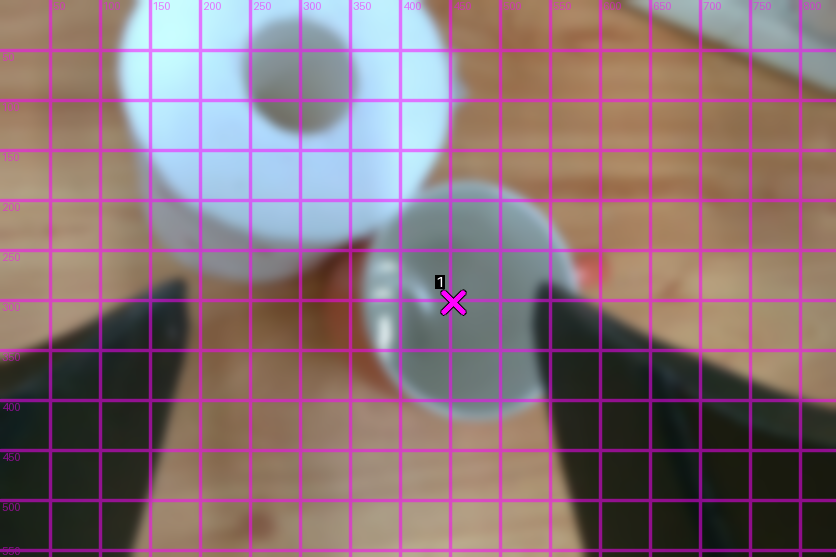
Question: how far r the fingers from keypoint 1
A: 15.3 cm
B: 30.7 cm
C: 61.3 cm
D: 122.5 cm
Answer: A

